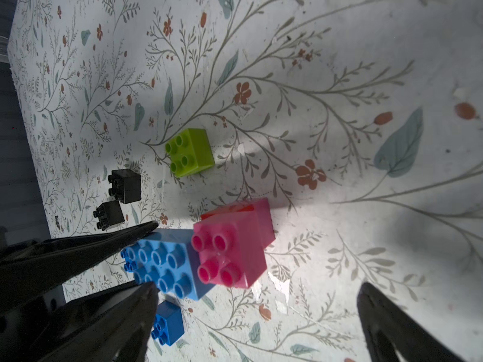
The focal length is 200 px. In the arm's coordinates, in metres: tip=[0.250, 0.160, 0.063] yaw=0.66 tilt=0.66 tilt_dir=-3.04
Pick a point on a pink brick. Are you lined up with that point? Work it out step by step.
Pink brick: pixel (227, 239)
Going straight down, the gripper lands at: (305, 246)
Gap right in the image ~ -0.016 m
Gap up in the image ~ 0.022 m
Image right, in the arm's axes = (cos(yaw), sin(yaw)) = (cos(0.66), sin(0.66)) = (0.790, 0.613)
Image up, in the arm's axes = (-sin(yaw), cos(yaw)) = (-0.613, 0.790)
Move = gap right * image right + gap up * image up = -0.016 * (0.790, 0.613) + 0.022 * (-0.613, 0.790) = (-0.026, 0.008) m
Goal = tip + move = (0.250, 0.160) + (-0.026, 0.008) = (0.224, 0.168) m
Distance to move = sqrt((-0.026)**2 + 0.008**2) = 0.027 m
Lined up (within 0.02 m)? 0.027 >= 0.02, so no
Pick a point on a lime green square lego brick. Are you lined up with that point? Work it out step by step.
Lime green square lego brick: pixel (188, 150)
Going straight down, the gripper lands at: (305, 246)
Gap right in the image ~ -0.092 m
Gap up in the image ~ 0.060 m
Image right, in the arm's axes = (cos(yaw), sin(yaw)) = (cos(0.66), sin(0.66)) = (0.790, 0.613)
Image up, in the arm's axes = (-sin(yaw), cos(yaw)) = (-0.613, 0.790)
Move = gap right * image right + gap up * image up = -0.092 * (0.790, 0.613) + 0.060 * (-0.613, 0.790) = (-0.109, -0.009) m
Goal = tip + move = (0.250, 0.160) + (-0.109, -0.009) = (0.141, 0.151) m
Distance to move = sqrt((-0.109)**2 + (-0.009)**2) = 0.109 m
Lined up (within 0.02 m)? 0.109 >= 0.02, so no
